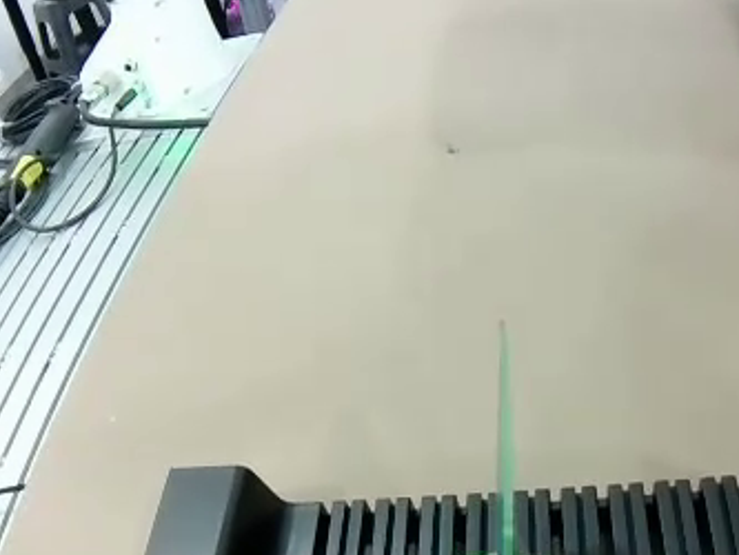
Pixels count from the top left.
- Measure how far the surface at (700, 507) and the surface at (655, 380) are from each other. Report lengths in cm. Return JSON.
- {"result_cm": 7.9}
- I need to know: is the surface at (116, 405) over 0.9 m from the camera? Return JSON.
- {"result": false}
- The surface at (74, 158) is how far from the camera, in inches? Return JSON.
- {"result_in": 36.9}
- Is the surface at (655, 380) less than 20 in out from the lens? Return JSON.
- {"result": true}
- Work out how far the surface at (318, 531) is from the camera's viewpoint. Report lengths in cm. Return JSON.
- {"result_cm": 25.9}
